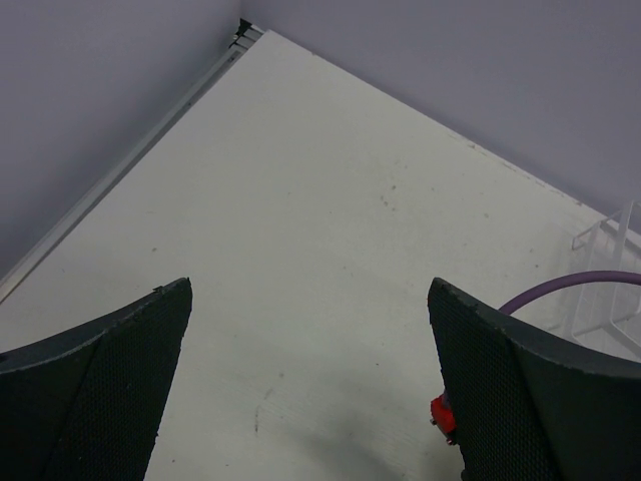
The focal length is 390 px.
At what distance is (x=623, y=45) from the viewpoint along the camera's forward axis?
0.546 m

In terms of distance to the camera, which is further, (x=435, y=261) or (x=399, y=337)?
(x=435, y=261)

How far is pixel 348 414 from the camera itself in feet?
1.317

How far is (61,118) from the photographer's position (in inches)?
15.27

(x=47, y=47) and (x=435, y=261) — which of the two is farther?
(x=435, y=261)

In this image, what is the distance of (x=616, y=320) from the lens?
450mm

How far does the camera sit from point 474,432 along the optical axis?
102 mm

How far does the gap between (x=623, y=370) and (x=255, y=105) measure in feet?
1.939

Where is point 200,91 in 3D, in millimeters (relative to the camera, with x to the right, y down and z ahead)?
(-191, -230, 587)

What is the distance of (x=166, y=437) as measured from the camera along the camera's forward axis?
34.3cm

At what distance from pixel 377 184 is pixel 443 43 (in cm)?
26.2

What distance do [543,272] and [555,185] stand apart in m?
0.235

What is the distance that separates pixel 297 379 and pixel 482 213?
401mm

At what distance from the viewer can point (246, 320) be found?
41.8cm

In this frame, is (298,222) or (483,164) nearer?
(298,222)

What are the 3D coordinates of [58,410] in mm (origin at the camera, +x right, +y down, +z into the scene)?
(-56, 35, 80)

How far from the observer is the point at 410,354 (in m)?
0.459

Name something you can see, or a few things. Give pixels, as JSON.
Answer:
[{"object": "rack", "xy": [611, 291]}]
